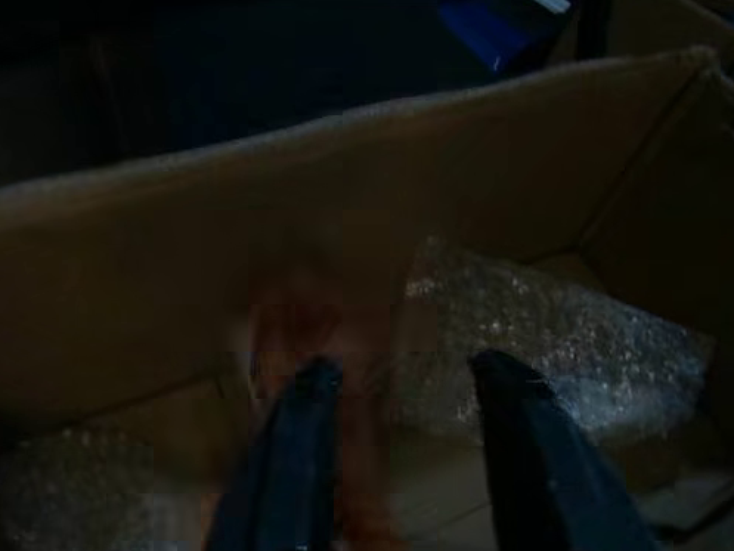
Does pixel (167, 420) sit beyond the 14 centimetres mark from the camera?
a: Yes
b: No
a

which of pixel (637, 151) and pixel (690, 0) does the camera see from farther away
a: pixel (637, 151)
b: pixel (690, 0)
b

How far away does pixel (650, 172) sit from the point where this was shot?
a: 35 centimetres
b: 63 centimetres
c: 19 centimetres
a

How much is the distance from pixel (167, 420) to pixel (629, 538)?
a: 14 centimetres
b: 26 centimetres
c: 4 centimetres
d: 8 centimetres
b

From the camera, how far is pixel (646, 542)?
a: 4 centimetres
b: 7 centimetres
b

